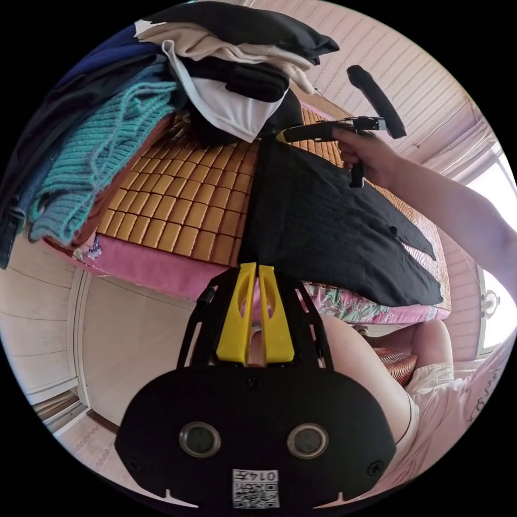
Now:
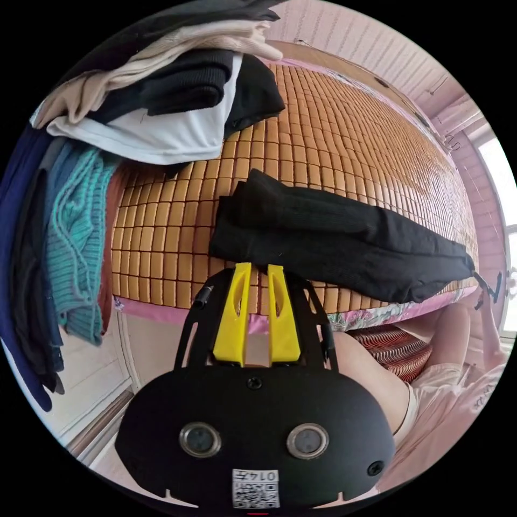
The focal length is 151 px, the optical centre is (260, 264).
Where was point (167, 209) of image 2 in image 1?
[192, 167]
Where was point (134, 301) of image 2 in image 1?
[120, 241]
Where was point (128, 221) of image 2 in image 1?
[147, 168]
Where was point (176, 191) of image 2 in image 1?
[204, 158]
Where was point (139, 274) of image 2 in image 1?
[140, 213]
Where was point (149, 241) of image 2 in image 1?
[165, 187]
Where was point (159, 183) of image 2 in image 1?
[189, 149]
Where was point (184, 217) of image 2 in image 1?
[207, 177]
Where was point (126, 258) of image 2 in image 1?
[131, 197]
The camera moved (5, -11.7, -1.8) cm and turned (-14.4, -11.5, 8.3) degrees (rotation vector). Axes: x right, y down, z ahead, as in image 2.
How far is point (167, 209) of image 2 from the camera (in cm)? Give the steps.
Match in image 1: (192, 167)
Lens distortion: too large to triangulate
Depth ≈ 21.8 cm
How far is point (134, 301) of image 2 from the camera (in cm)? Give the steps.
Match in image 1: (120, 241)
Lens distortion: too large to triangulate
Depth ≈ 21.2 cm
